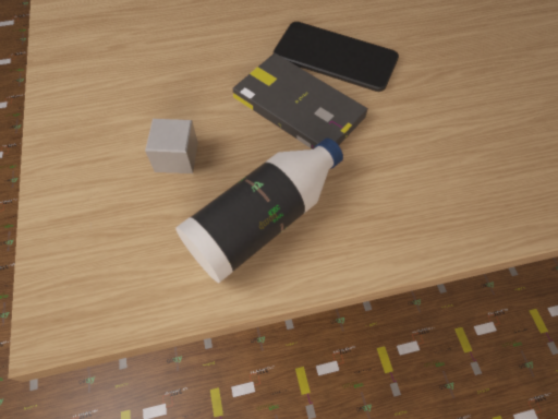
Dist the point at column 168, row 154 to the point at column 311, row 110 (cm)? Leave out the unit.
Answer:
17.2
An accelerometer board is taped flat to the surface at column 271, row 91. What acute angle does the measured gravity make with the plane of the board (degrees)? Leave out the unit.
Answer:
90
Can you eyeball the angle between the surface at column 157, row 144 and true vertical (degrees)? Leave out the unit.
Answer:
88
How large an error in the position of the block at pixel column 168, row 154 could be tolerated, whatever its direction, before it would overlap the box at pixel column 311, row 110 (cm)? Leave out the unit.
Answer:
7.8
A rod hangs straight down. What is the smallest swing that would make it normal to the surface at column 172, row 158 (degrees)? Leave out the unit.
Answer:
90
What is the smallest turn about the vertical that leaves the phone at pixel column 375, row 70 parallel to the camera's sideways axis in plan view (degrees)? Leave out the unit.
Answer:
24
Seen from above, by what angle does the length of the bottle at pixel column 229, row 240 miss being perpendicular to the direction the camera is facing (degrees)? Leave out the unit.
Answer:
42
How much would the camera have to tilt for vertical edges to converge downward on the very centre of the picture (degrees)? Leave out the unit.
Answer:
28
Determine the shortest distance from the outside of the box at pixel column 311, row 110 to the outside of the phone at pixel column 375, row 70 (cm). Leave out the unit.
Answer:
0.5
